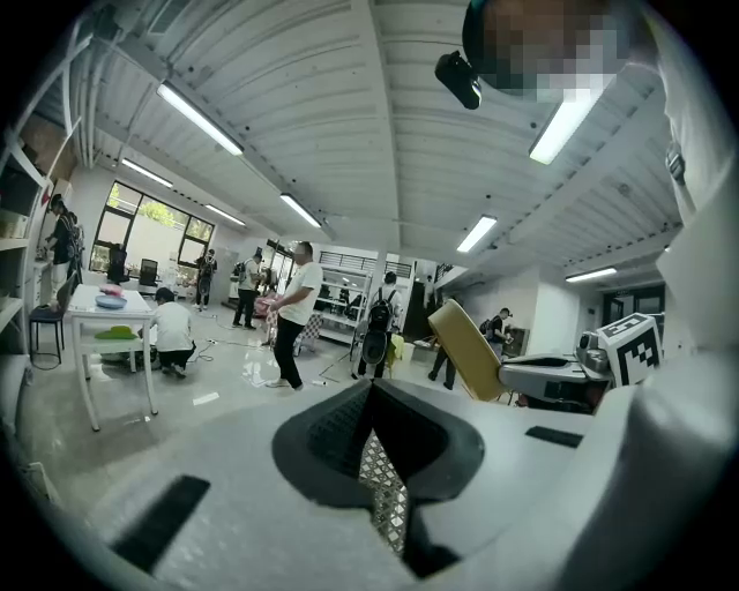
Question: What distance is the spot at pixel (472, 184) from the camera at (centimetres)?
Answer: 183.9

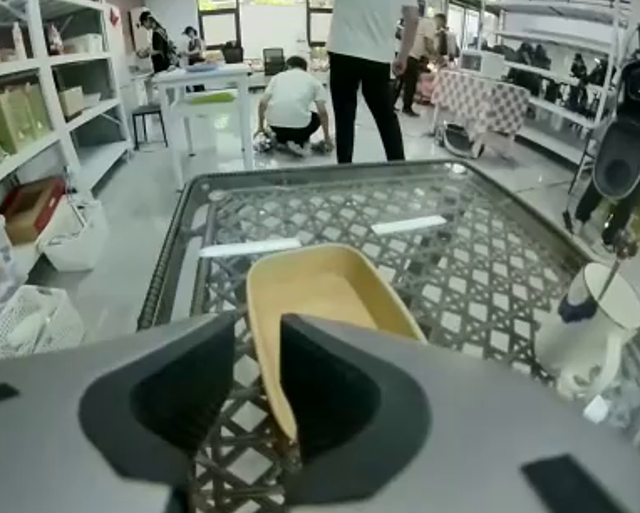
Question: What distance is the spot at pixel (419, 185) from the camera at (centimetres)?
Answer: 47.6

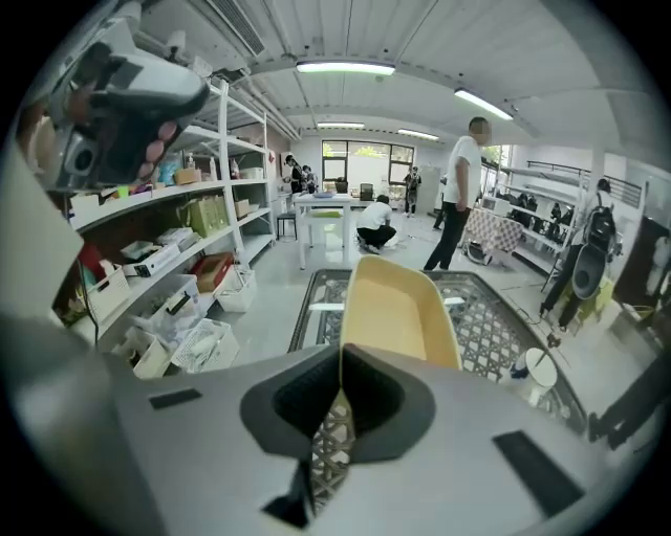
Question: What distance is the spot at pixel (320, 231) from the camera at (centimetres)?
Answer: 309.7

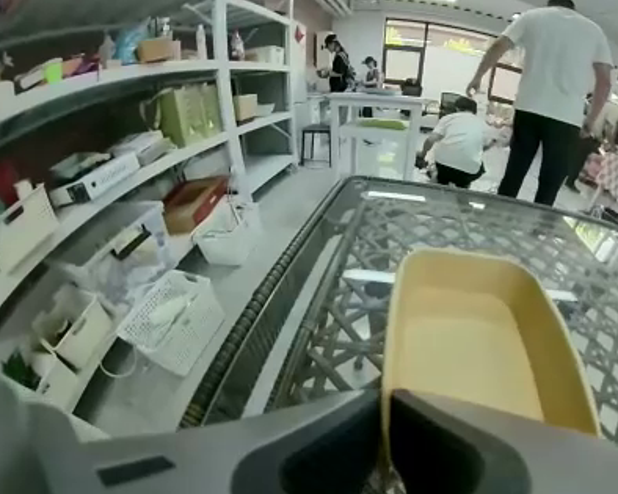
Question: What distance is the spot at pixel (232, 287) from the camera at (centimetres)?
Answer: 122.5

